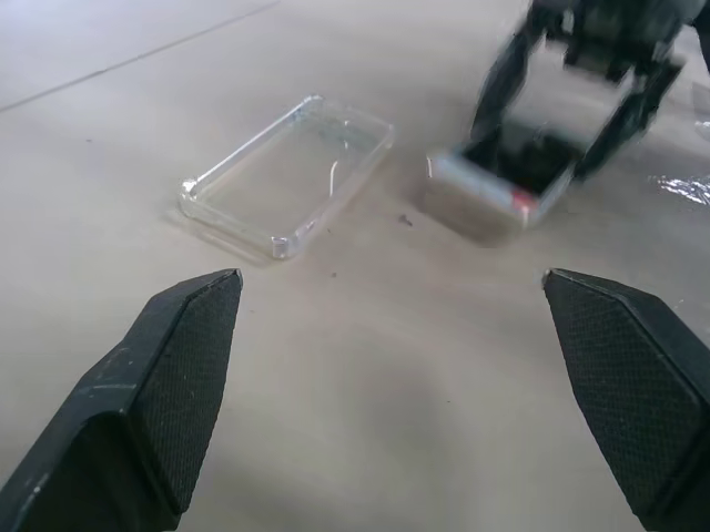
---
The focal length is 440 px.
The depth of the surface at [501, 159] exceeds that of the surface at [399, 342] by 0.07 metres.
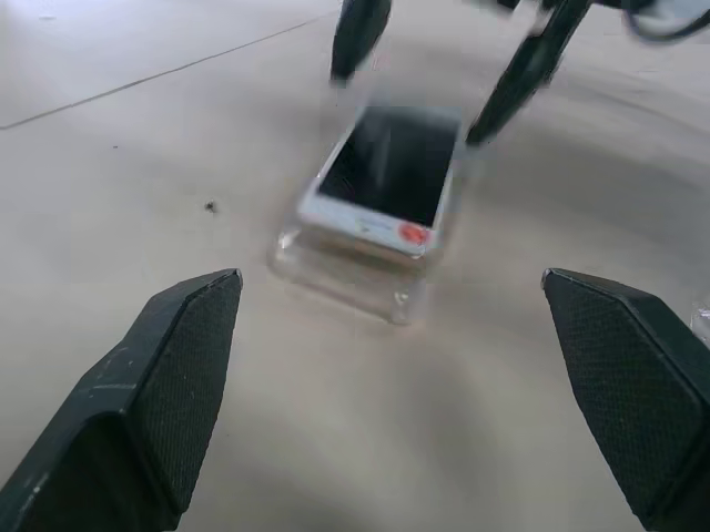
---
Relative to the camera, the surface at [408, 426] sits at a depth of 0.13 metres.
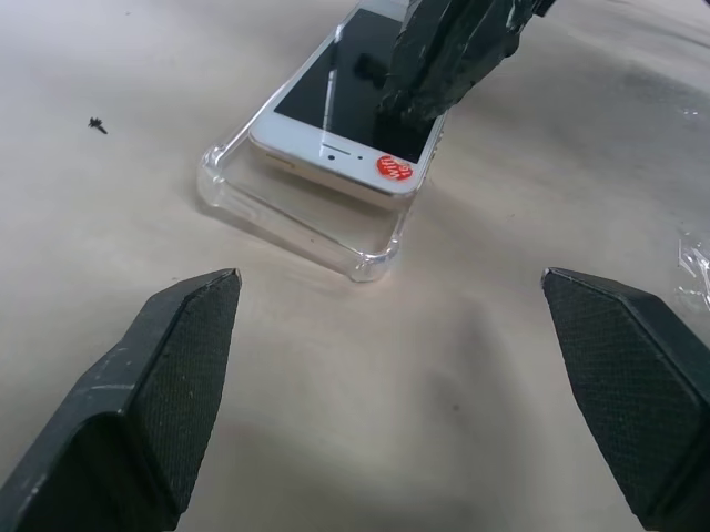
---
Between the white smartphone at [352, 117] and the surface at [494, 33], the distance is 0.05 metres.
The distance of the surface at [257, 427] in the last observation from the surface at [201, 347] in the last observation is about 0.03 metres.
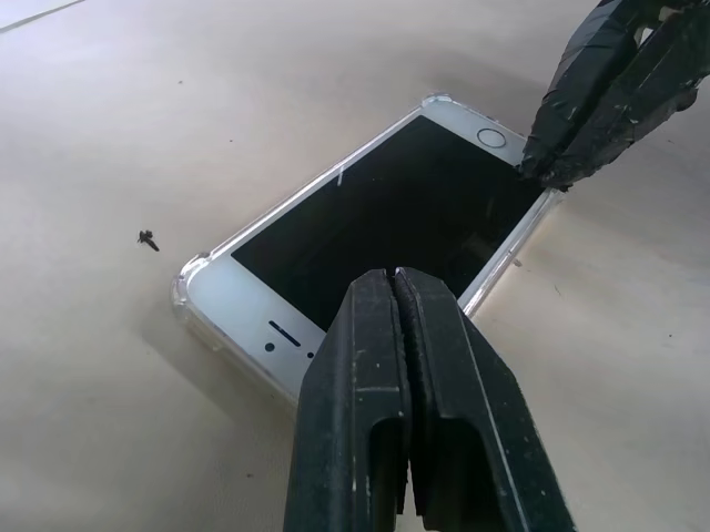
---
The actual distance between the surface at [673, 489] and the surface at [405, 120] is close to 0.13 metres.
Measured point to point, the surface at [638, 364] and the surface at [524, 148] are 0.08 metres apart.
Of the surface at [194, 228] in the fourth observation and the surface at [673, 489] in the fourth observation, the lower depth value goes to the surface at [673, 489] in the fourth observation.
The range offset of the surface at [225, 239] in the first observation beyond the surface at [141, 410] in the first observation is 0.13 metres.
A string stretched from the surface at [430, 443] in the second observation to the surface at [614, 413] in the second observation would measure 0.06 metres.
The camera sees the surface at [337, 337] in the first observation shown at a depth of 0.16 metres.
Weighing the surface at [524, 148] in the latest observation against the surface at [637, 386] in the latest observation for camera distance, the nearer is the surface at [637, 386] in the latest observation.
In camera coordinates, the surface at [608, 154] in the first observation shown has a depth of 0.22 metres.
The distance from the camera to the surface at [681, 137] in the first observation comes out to 0.31 metres.
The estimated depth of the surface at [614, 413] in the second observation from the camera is 0.07 metres.
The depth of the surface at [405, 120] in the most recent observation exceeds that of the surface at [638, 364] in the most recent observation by 0.05 metres.
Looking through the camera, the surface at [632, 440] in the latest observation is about 0.10 metres away.
